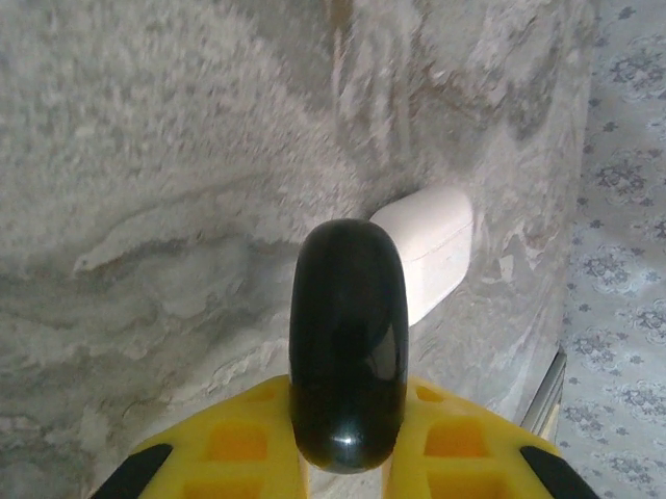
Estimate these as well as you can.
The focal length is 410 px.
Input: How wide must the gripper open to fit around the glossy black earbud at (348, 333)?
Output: 2.0 centimeters
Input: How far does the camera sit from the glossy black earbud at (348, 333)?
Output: 6.5 centimeters
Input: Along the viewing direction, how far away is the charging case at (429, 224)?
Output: 14.1 centimeters
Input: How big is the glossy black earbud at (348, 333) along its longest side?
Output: 4.4 centimeters
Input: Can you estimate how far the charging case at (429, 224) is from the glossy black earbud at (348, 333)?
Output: 8.5 centimeters
